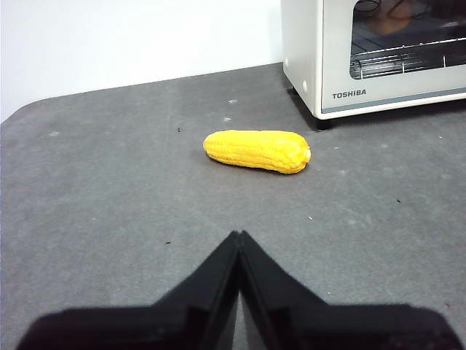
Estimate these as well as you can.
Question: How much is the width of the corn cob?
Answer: Best guess: 0.042 meters.

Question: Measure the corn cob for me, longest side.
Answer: Looks like 0.131 meters.

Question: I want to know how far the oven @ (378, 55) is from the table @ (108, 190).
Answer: About 0.345 meters apart.

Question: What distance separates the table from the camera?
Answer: It's roughly 0.383 meters from the lens.

